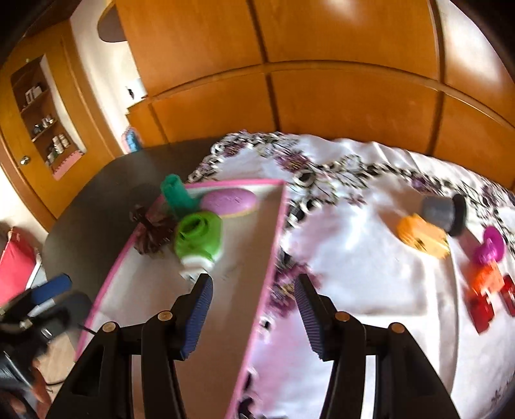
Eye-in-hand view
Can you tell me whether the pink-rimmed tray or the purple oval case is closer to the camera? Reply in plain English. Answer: The pink-rimmed tray is nearer.
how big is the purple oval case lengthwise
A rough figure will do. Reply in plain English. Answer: Roughly 0.07 m.
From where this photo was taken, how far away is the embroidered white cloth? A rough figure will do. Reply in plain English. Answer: 0.17 m from the camera.
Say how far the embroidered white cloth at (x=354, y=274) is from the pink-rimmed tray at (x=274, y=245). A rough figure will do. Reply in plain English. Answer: roughly 0.08 m
